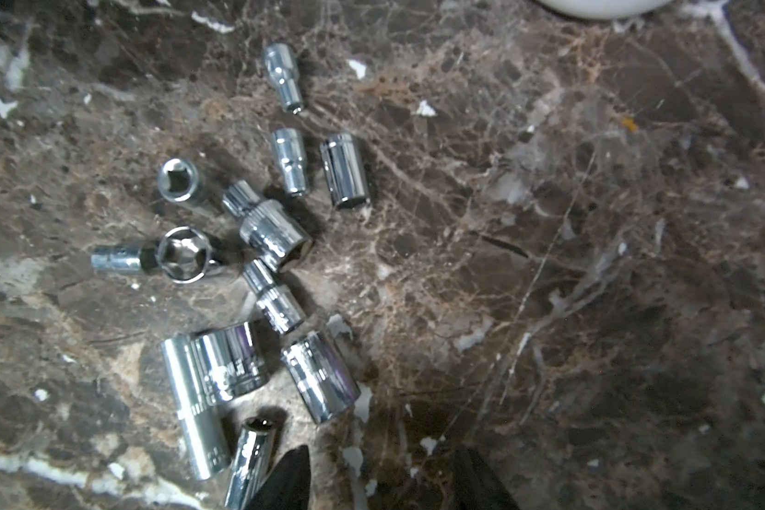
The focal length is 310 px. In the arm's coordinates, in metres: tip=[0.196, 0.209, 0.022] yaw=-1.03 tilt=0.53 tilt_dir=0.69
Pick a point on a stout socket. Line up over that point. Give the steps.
Stout socket: pixel (320, 378)
Spot straight below the gripper: (382, 440)
Error right in the picture: about -0.017 m
Error up in the picture: about 0.023 m
Picture right, in the arm's axes = (cos(yaw), sin(yaw)) = (cos(-1.03), sin(-1.03)) = (0.515, -0.857)
Picture up, in the arm's axes = (-sin(yaw), cos(yaw)) = (0.857, 0.515)
Move = error right * picture right + error up * picture up = -0.017 * (0.515, -0.857) + 0.023 * (0.857, 0.515) = (0.011, 0.026) m
Goal = tip + move = (0.196, 0.209) + (0.011, 0.026) = (0.207, 0.235) m
Distance to move = sqrt(0.011^2 + 0.026^2) = 0.028 m
Lined up before moving (within 0.02 m)? 0.028 >= 0.02, so no
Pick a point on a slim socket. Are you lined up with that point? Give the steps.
Slim socket: pixel (247, 464)
Spot straight below the gripper: (382, 440)
Error right in the picture: about -0.043 m
Error up in the picture: about -0.004 m
Picture right, in the arm's axes = (cos(yaw), sin(yaw)) = (cos(-1.03), sin(-1.03)) = (0.515, -0.857)
Picture up, in the arm's axes = (-sin(yaw), cos(yaw)) = (0.857, 0.515)
Move = error right * picture right + error up * picture up = -0.043 * (0.515, -0.857) + (-0.004) * (0.857, 0.515) = (-0.026, 0.035) m
Goal = tip + move = (0.196, 0.209) + (-0.026, 0.035) = (0.170, 0.244) m
Distance to move = sqrt((-0.026)^2 + 0.035^2) = 0.044 m
Lined up (within 0.02 m)? 0.044 >= 0.02, so no
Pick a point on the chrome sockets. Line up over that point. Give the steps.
Chrome sockets: pixel (273, 234)
Spot straight below the gripper: (382, 440)
Error right in the picture: about -0.034 m
Error up in the picture: about 0.064 m
Picture right, in the arm's axes = (cos(yaw), sin(yaw)) = (cos(-1.03), sin(-1.03)) = (0.515, -0.857)
Picture up, in the arm's axes = (-sin(yaw), cos(yaw)) = (0.857, 0.515)
Move = error right * picture right + error up * picture up = -0.034 * (0.515, -0.857) + 0.064 * (0.857, 0.515) = (0.037, 0.062) m
Goal = tip + move = (0.196, 0.209) + (0.037, 0.062) = (0.233, 0.271) m
Distance to move = sqrt(0.037^2 + 0.062^2) = 0.072 m
Lined up before moving (within 0.02 m)? 0.072 >= 0.02, so no
